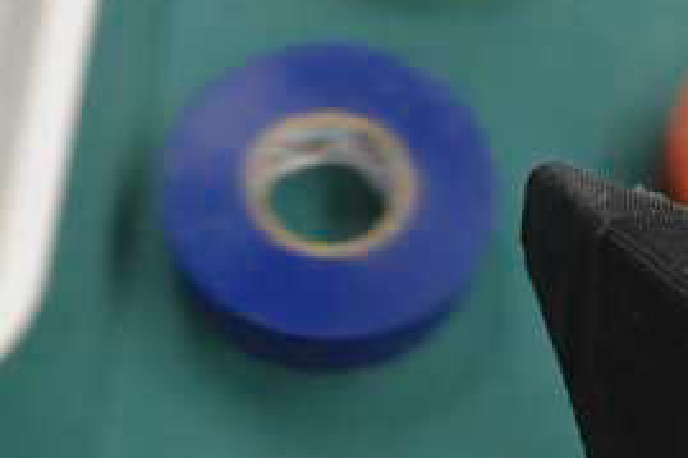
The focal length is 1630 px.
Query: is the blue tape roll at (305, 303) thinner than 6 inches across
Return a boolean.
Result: True
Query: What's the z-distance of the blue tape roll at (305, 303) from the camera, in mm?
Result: About 345 millimetres.
